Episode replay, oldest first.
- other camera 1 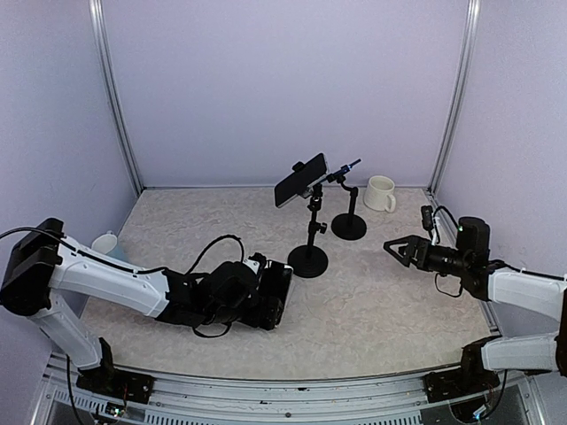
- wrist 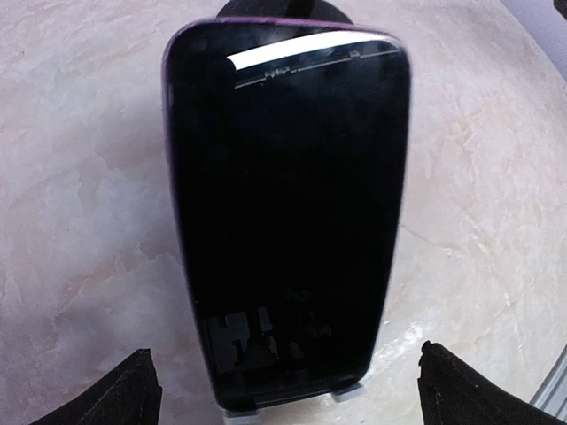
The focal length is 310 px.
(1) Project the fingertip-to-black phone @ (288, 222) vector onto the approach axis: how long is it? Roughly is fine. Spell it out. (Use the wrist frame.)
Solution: two centimetres
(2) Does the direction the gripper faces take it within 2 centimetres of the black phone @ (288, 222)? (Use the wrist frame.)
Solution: no
